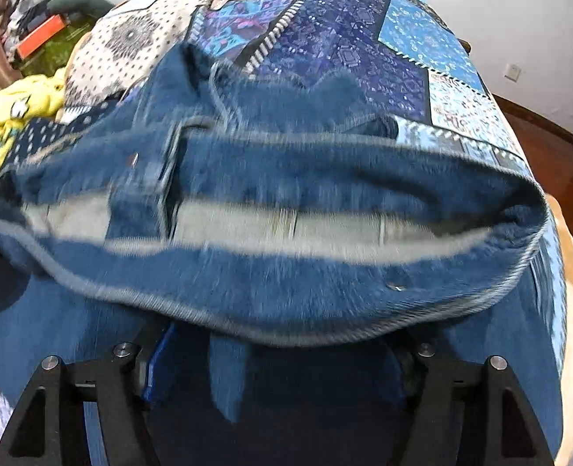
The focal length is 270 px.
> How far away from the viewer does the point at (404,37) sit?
34.6 cm from the camera.
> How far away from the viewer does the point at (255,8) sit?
31.0 cm from the camera.
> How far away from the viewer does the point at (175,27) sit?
31.9 cm from the camera.
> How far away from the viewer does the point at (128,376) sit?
6.1 cm from the camera.
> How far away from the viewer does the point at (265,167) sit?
12.9 cm from the camera.
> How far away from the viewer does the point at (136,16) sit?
31.3 cm from the camera.
